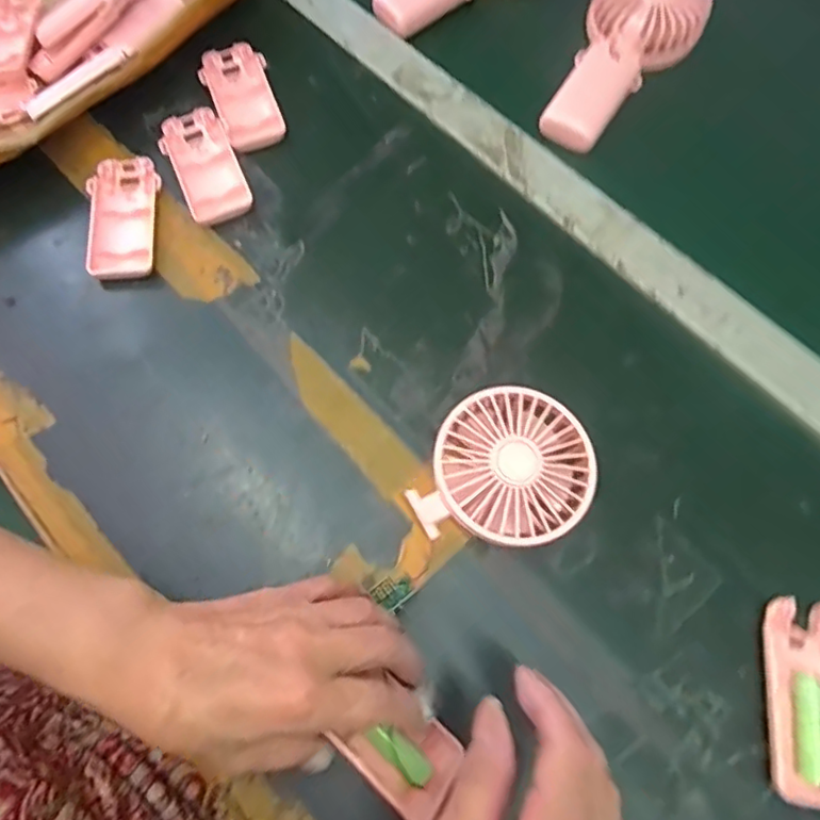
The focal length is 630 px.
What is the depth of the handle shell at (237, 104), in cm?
49.4
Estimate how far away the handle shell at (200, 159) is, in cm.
47.0
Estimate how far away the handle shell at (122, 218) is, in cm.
45.6
